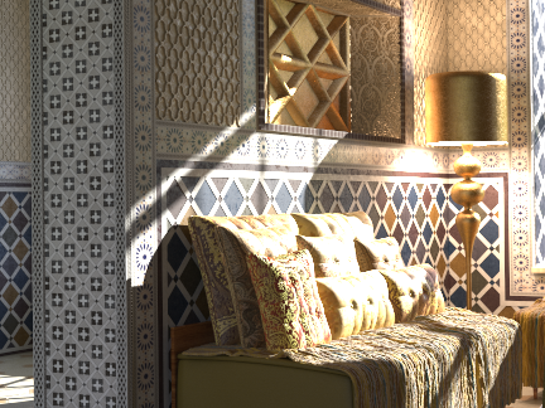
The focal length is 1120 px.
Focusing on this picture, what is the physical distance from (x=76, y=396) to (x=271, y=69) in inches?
119

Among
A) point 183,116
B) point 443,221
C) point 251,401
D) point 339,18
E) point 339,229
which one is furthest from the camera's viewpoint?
point 443,221

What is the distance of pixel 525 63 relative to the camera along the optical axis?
10.5 m

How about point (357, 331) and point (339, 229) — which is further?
point (339, 229)

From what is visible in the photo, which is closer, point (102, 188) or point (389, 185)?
point (102, 188)

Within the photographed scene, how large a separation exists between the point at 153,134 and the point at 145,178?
28 cm

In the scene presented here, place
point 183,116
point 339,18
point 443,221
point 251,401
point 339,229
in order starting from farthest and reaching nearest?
point 443,221 → point 339,18 → point 339,229 → point 183,116 → point 251,401

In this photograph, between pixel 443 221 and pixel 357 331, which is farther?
pixel 443 221

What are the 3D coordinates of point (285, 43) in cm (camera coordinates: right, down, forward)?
(11, -127, 882)

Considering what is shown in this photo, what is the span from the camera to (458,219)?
9.90 m

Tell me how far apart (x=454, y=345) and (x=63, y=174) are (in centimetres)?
279

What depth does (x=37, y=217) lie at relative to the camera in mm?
6905

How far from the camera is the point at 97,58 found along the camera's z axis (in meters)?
6.69

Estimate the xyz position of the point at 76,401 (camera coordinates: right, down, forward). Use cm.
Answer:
(-115, 117, 678)

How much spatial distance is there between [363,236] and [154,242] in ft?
7.39

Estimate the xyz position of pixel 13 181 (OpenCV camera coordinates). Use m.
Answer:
(-2.91, -0.25, 13.01)

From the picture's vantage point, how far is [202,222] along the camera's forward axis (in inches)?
278

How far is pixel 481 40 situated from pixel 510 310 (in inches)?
103

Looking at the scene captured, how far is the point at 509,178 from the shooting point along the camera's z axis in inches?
415

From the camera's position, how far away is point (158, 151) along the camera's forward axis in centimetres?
689

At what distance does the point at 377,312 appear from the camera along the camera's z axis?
25.1ft

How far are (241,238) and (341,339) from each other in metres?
0.95

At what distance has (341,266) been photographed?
7.69 metres
